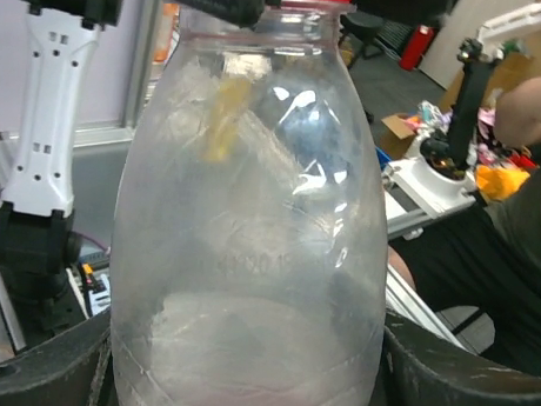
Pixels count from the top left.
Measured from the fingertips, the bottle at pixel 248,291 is 0.074m away.
